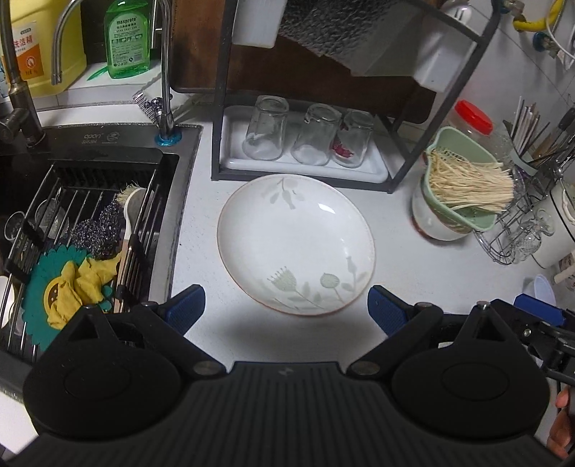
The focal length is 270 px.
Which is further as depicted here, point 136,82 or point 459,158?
point 136,82

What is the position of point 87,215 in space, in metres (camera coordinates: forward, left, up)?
(0.350, 0.325, 0.017)

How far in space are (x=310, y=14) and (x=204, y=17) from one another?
5.89 inches

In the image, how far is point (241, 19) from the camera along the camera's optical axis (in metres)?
0.189

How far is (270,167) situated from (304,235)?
0.104 meters

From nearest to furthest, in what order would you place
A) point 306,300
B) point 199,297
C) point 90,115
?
1. point 199,297
2. point 306,300
3. point 90,115

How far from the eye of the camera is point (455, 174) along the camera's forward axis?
12.54 inches

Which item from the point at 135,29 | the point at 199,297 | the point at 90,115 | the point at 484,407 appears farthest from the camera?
the point at 90,115

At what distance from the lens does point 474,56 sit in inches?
8.55

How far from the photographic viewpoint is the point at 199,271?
11.04 inches

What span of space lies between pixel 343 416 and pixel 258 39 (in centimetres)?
27.7

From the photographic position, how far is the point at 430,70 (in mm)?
249

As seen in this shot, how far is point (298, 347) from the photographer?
0.258 metres

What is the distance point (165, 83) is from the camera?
306mm

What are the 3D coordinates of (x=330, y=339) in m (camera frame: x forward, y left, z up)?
(0.270, -0.046, -0.123)

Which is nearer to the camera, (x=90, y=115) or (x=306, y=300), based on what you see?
(x=306, y=300)

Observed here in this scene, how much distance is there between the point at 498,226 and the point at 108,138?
78.4 centimetres

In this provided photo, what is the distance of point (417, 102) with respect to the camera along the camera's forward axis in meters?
0.366

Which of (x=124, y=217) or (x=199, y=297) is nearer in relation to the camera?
(x=199, y=297)

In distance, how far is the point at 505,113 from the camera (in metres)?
0.438

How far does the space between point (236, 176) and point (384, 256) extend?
0.228 metres

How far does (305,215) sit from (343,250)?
67 mm

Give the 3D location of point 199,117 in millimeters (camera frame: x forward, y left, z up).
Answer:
(426, 154, 189)
